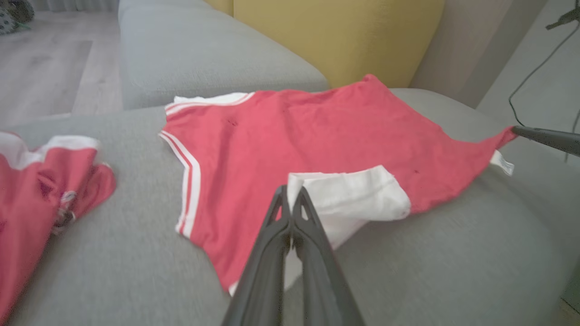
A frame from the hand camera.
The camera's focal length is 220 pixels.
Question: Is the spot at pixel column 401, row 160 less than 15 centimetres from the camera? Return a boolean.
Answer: False

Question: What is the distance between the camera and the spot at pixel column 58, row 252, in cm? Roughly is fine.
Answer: It's roughly 16 centimetres from the lens.

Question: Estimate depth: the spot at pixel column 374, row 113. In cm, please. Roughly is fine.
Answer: The spot at pixel column 374, row 113 sits about 40 centimetres away.

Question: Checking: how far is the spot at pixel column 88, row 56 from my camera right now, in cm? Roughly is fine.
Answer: Maybe 138 centimetres.

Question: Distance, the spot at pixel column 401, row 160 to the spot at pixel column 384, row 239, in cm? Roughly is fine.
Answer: Approximately 13 centimetres.

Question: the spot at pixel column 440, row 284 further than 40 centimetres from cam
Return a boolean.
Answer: False

